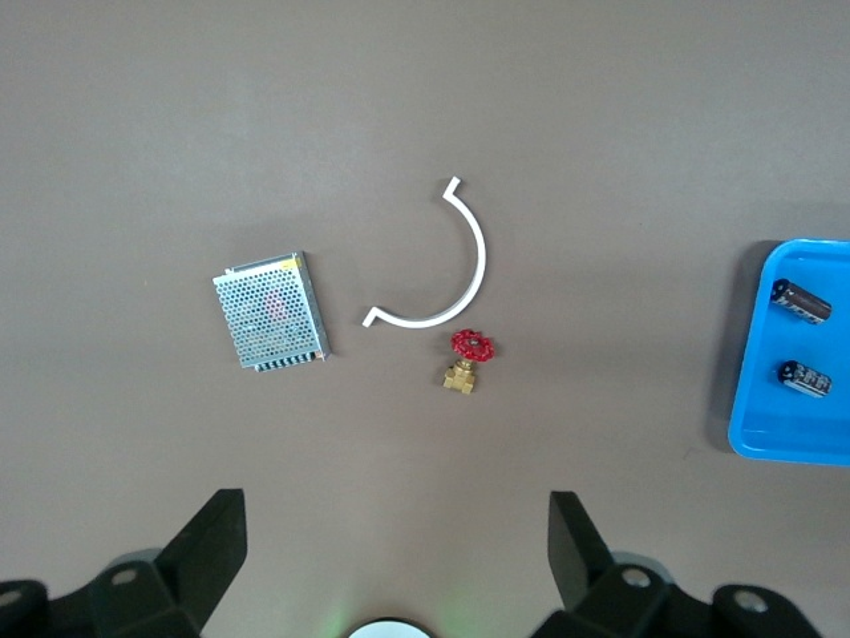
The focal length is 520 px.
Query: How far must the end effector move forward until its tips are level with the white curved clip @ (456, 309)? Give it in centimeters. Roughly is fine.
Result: 43
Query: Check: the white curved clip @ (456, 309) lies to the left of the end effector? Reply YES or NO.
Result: NO
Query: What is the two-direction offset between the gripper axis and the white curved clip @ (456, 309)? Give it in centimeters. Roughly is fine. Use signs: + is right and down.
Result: (4, -4)
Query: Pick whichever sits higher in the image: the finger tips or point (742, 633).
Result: the finger tips
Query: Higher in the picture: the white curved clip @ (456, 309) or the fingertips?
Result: the white curved clip @ (456, 309)
